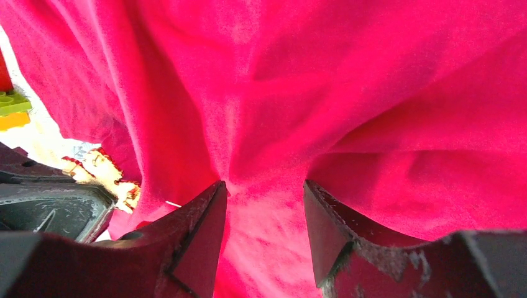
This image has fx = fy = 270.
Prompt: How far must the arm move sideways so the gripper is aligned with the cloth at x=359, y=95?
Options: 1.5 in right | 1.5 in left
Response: 1.5 in right

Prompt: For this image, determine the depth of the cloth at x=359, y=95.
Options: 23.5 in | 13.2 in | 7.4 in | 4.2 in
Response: 4.2 in

